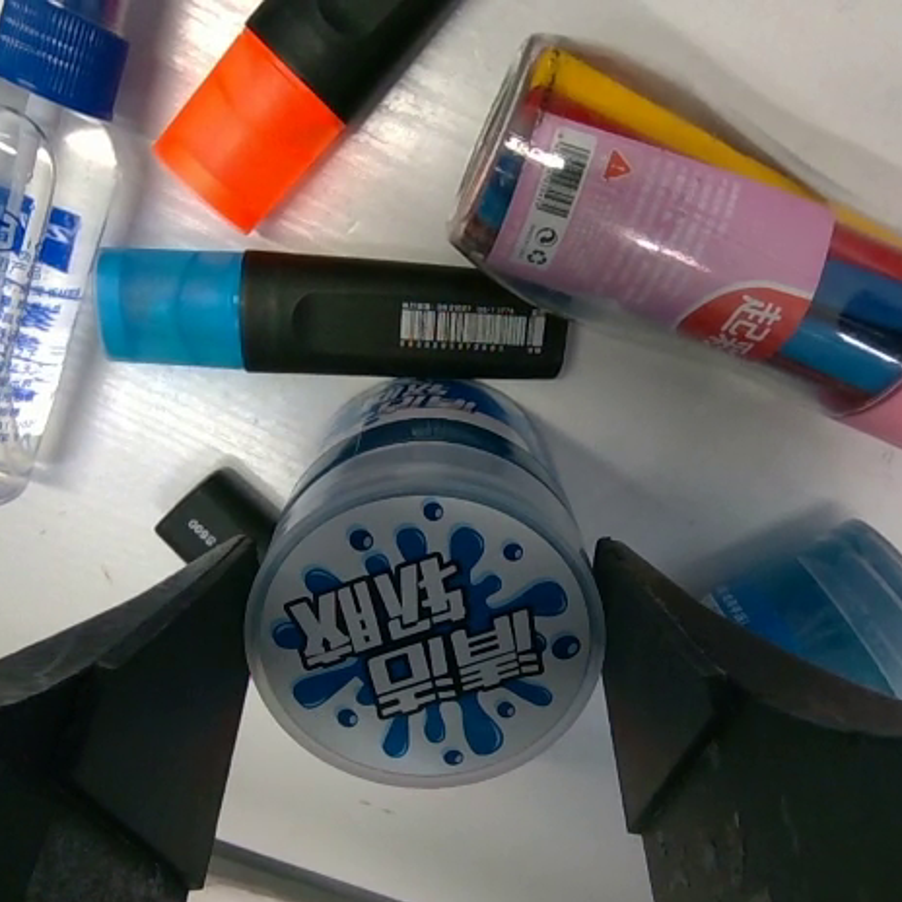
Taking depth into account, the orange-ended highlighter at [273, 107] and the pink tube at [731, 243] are 9 cm apart.
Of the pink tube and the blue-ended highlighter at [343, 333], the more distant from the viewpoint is the blue-ended highlighter.
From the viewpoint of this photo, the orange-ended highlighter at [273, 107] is 15 cm away.
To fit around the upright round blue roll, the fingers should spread 6 cm.
